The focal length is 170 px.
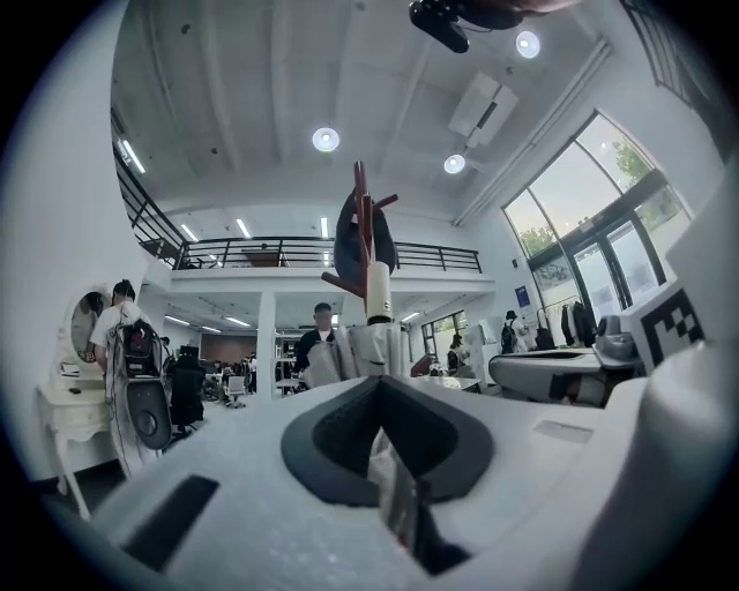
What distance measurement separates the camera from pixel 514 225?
11.921 ft

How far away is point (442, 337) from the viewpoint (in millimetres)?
5465

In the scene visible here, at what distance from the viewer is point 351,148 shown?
3.467m

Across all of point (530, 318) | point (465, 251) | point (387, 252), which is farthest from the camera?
point (465, 251)

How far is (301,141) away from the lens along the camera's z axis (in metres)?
3.092

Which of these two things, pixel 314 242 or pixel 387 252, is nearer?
pixel 387 252

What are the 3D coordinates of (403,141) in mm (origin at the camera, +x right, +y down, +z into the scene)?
(713, -3612, 3325)

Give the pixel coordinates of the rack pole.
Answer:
(360, 219)

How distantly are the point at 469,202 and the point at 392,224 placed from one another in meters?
2.378

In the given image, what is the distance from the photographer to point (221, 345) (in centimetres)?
452.7

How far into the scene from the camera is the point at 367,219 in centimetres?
31.5

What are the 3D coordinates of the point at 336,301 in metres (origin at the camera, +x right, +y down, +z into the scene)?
(-0.806, 0.187, 3.755)

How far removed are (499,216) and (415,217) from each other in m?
2.381

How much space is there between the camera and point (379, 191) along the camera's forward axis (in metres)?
4.380

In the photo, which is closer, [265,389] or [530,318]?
[265,389]

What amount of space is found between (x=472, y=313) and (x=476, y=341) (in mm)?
1112

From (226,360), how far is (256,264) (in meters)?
3.804

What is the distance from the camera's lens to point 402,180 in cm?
434.4
